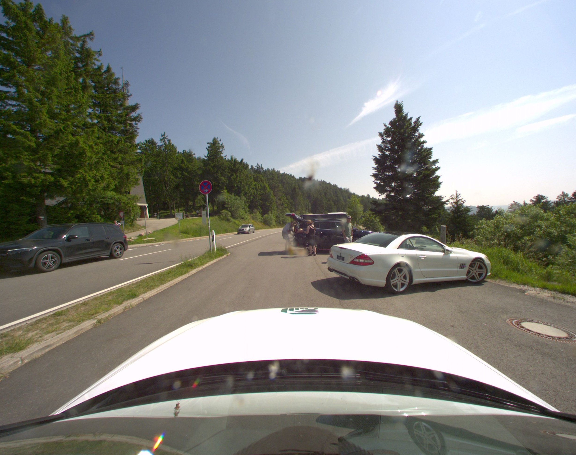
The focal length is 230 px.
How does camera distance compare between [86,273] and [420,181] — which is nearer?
[86,273]

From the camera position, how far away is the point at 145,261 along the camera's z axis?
376 inches

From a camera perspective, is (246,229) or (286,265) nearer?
(286,265)

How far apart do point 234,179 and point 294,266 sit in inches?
2153

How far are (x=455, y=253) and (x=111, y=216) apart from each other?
34.7m

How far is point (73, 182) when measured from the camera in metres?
18.2

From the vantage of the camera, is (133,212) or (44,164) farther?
(133,212)

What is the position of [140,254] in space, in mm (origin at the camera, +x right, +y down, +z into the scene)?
(-7750, 1396, 12287)

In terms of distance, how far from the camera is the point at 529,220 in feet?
59.6

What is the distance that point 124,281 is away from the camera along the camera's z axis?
20.2ft

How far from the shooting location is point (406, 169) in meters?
17.9

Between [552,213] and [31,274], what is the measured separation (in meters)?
27.8

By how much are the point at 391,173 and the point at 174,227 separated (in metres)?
27.8

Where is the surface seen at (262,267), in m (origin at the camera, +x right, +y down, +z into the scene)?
(-0.83, 1.35, 7.75)

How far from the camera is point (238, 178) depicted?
5778 cm

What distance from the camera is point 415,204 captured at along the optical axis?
16.6 metres

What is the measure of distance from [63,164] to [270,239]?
1750 centimetres

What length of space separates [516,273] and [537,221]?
61.7 ft

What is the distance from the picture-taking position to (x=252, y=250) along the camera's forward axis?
39.4 ft

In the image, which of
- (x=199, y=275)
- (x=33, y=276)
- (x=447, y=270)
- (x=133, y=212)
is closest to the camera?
(x=447, y=270)

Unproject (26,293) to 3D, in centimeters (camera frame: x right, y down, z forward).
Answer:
(-591, 147, 540)

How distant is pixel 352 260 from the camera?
4942 mm

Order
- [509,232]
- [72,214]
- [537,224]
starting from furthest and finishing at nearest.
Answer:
[72,214] > [509,232] > [537,224]
